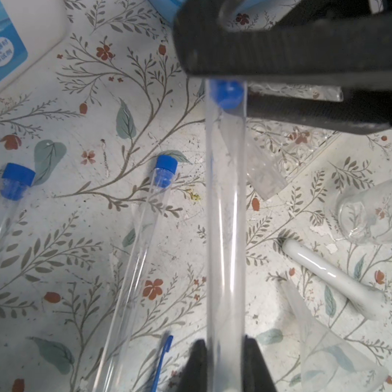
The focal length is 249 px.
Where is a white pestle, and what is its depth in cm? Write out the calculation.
Location: (329, 275)
Edges: (282, 249), (385, 311)
Apparent size = √((385 − 282)² + (311 − 249)²) = 120 px
Physical size ≈ 9.1 cm
Distance from the camera = focal length × physical size ÷ apparent size = 249 × 9.1 ÷ 120 = 18.9 cm
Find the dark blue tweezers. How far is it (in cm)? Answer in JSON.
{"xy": [156, 376], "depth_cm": 16.2}
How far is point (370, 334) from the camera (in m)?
0.214
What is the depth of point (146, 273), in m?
0.178
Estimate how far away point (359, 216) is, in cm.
22.9
